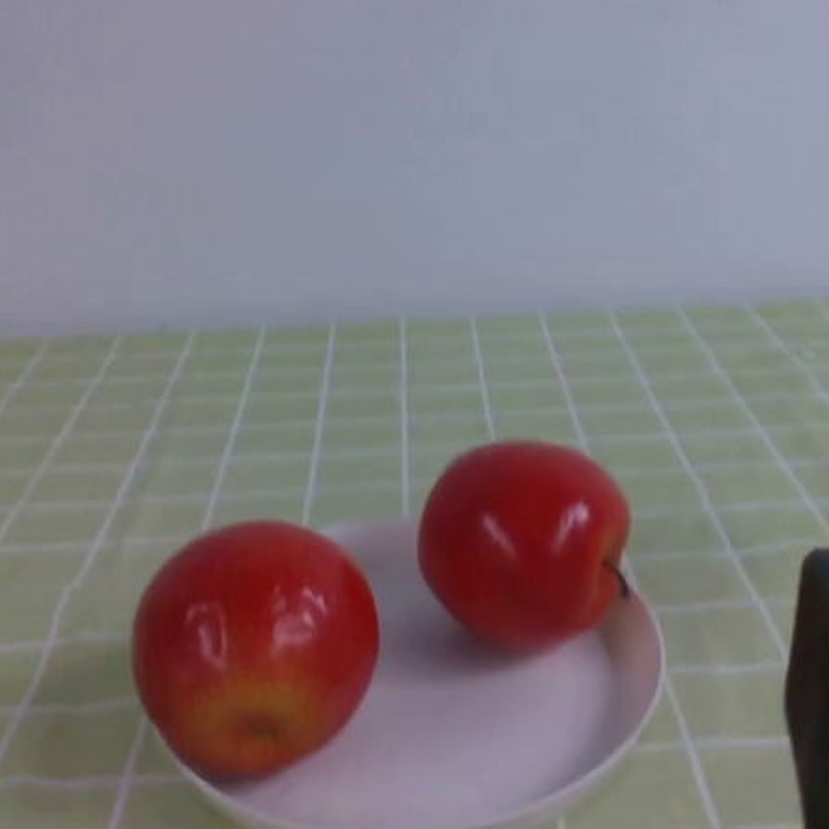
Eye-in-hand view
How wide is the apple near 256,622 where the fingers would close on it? approx. 82 millimetres
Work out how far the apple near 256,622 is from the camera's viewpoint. approx. 349 millimetres
